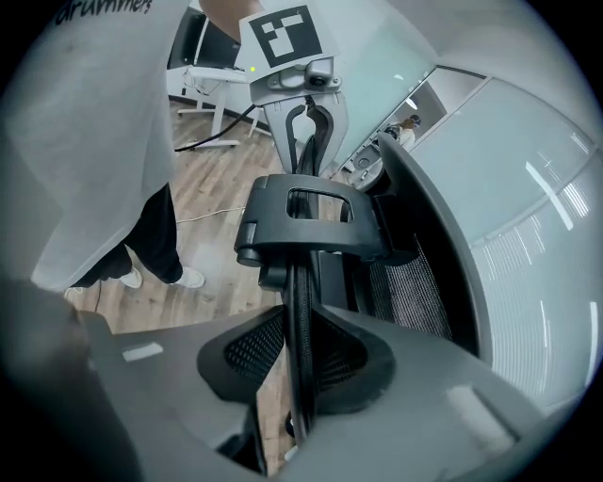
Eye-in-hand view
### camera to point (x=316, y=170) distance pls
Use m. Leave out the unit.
0.187

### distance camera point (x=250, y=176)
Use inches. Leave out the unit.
58.6

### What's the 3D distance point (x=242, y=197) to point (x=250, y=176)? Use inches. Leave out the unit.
13.1

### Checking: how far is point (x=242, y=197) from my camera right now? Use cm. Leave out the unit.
133.0

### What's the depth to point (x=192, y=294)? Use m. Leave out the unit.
0.806

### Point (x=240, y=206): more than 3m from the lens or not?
no

